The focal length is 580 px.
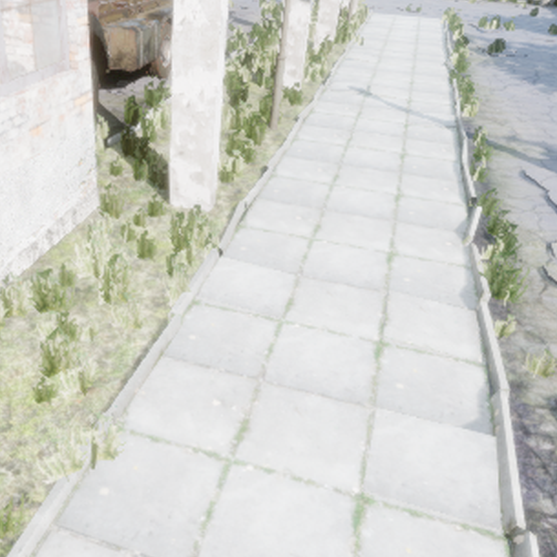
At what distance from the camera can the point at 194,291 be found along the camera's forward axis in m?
6.34

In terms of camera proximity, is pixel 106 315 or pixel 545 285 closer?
pixel 106 315

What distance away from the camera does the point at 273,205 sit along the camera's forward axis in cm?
869

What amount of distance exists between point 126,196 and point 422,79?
10.9 m

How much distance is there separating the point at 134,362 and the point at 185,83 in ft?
12.9

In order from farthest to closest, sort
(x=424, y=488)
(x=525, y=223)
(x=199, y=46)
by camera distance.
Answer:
1. (x=525, y=223)
2. (x=199, y=46)
3. (x=424, y=488)

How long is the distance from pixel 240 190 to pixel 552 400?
518cm

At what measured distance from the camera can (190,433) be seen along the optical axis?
4.64m

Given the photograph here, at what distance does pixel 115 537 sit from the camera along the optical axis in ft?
12.3

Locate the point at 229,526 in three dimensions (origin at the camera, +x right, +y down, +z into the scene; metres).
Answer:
(-0.36, 1.73, 3.96)

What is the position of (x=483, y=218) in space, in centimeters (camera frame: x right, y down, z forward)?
(285, -84, 904)

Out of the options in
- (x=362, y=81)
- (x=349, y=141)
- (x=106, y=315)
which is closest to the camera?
(x=106, y=315)

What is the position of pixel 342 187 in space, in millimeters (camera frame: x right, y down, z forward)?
(926, -1415, 9562)

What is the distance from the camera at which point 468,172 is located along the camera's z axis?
1024 centimetres

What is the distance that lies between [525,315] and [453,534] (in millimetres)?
3305

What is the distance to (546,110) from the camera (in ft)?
48.5

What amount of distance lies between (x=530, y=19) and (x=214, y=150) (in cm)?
2609

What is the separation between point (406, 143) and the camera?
11774mm

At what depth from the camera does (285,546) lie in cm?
391

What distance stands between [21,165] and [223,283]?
255 centimetres

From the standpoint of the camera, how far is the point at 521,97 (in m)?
15.7

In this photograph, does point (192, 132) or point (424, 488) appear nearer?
point (424, 488)

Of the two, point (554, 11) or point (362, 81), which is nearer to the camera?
point (362, 81)
